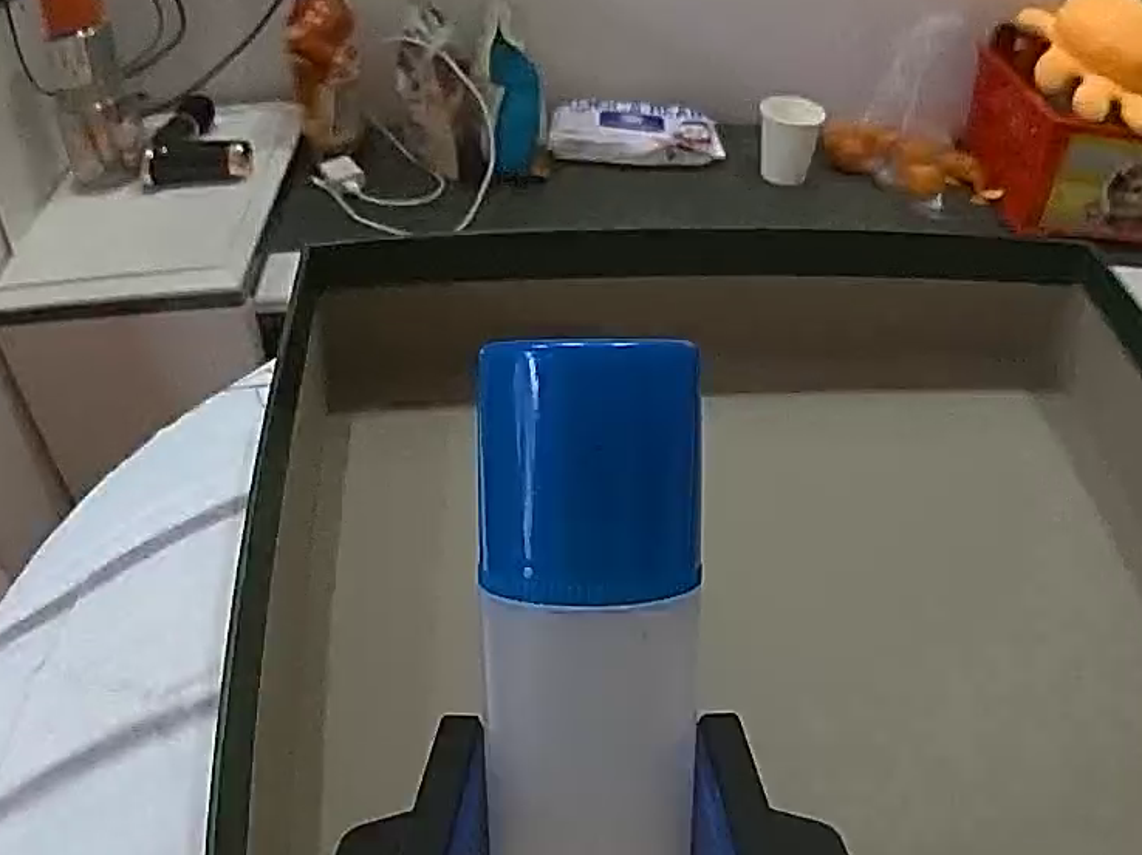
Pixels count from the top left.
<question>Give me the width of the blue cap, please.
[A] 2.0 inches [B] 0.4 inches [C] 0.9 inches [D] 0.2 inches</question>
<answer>C</answer>
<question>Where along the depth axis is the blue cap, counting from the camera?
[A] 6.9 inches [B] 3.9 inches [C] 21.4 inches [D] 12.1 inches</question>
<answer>B</answer>
